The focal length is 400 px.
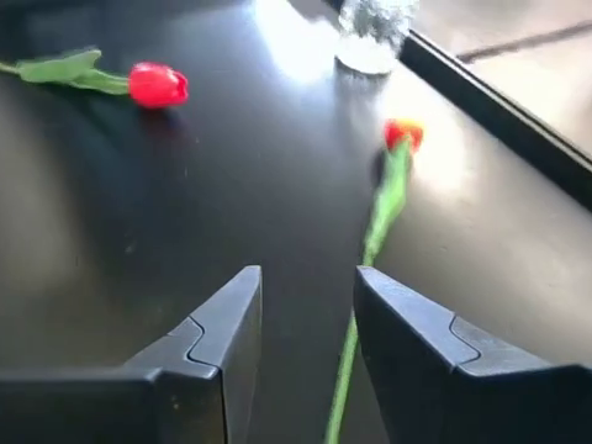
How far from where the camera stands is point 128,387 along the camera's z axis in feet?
0.110

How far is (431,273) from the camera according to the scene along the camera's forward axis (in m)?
0.271

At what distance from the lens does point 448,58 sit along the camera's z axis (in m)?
0.408

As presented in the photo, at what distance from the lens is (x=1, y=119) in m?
0.301

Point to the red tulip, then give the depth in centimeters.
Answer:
(159, 84), 30.9 centimeters

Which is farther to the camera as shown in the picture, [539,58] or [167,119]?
[539,58]

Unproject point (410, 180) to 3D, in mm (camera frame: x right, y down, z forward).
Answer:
(90, -33, 321)

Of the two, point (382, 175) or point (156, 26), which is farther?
point (156, 26)

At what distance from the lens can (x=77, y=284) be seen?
9.06 inches

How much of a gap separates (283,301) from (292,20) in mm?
349

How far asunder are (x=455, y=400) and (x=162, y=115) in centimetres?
32.1

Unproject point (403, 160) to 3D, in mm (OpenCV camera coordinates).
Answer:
(83, -47, 313)

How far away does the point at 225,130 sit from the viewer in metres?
0.327

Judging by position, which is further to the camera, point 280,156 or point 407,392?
point 280,156

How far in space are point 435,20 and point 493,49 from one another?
0.377m

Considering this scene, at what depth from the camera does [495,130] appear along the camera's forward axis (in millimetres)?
374

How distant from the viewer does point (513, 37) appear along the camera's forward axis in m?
2.324

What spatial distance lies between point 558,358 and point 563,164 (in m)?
0.182
